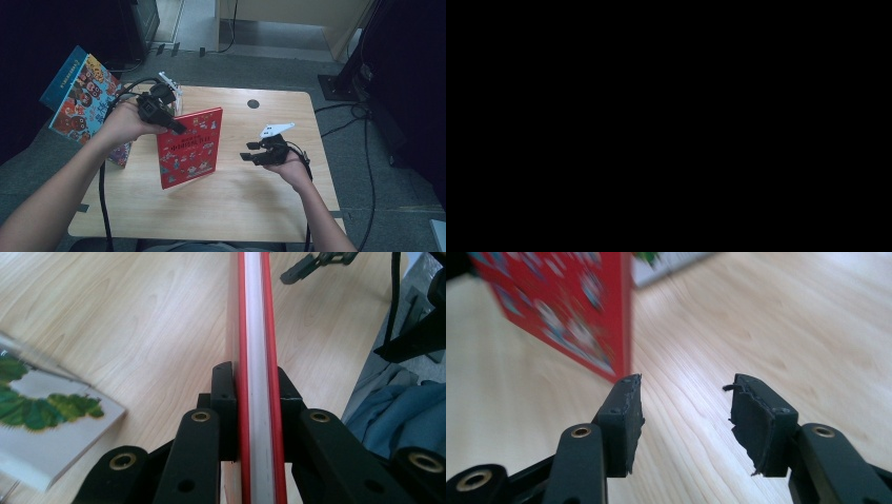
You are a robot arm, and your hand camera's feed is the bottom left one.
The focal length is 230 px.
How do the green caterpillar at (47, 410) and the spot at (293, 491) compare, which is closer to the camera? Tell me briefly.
Pretty sure it's the green caterpillar at (47, 410).
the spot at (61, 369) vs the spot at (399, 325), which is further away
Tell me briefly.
That's the spot at (399, 325).
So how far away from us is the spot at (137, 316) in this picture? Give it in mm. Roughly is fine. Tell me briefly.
It's roughly 322 millimetres from the lens.
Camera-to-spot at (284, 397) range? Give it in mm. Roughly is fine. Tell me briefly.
I'd estimate 80 millimetres.
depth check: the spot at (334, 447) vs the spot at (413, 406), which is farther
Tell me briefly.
Looks like the spot at (413, 406).
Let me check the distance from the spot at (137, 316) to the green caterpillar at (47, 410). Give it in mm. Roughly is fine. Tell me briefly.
165 millimetres or so.
